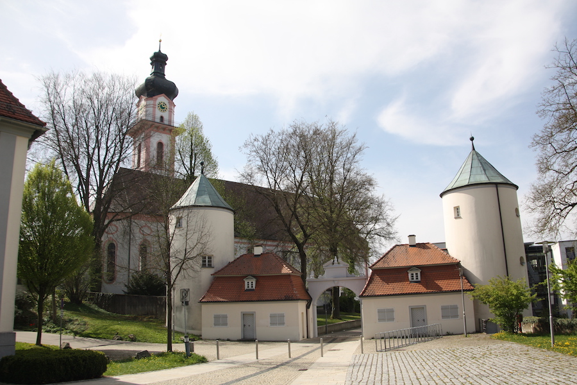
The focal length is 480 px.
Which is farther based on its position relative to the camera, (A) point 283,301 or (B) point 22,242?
(A) point 283,301

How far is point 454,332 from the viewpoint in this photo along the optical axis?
2773 centimetres

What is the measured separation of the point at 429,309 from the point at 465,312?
1969mm

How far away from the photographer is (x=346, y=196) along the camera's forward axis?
39.8 metres

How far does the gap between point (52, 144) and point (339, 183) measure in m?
22.3

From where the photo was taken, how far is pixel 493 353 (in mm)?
16688

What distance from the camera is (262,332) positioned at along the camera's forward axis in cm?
3039

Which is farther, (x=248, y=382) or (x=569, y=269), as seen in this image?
(x=569, y=269)

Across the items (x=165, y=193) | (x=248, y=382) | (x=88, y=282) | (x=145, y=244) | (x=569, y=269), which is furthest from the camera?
(x=145, y=244)

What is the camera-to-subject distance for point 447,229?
3173 centimetres

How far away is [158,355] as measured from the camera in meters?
20.0

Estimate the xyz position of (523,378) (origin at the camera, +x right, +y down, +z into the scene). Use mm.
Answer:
(5880, 4645, 12008)

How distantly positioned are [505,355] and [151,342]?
18358 mm

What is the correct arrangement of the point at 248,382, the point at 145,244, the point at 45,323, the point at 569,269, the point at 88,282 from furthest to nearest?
the point at 145,244 > the point at 88,282 > the point at 45,323 > the point at 569,269 > the point at 248,382

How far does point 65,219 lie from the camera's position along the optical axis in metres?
21.7

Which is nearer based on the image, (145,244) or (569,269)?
(569,269)

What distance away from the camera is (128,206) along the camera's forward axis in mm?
35250

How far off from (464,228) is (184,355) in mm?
19336

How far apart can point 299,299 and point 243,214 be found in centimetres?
1580

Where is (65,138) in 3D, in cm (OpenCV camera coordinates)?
(-1524, -369, 3272)

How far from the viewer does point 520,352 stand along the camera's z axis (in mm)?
16547

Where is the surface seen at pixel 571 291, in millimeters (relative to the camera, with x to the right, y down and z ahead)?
(11448, 4006, 19406)

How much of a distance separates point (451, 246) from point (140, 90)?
153 ft
